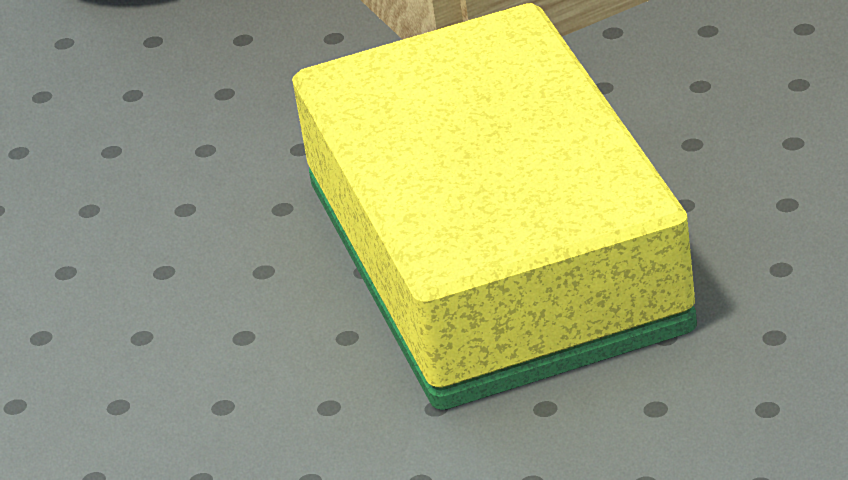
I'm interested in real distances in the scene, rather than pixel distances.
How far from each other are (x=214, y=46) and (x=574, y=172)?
16.3 centimetres

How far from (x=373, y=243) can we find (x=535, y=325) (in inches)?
1.82

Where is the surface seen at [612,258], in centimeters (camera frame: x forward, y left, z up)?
(72.8, -4.4, -0.4)

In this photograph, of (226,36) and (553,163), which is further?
(226,36)

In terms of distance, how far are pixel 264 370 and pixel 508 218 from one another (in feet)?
0.238

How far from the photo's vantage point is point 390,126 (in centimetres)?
77.1

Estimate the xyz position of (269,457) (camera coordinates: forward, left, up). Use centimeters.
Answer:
(73.3, 3.6, -5.1)

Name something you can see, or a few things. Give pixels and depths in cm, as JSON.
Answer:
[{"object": "sponge", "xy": [495, 205], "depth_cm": 74.0}]

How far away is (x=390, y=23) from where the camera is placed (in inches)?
34.20

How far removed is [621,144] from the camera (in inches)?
29.65

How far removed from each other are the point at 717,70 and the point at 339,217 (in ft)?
0.382

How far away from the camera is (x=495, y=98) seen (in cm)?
77.5

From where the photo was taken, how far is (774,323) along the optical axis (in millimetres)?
749

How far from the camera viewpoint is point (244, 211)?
31.93 inches

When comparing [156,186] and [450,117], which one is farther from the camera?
[156,186]

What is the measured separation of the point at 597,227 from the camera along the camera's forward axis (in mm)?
728

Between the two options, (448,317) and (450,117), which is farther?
(450,117)

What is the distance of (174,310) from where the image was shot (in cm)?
78.2
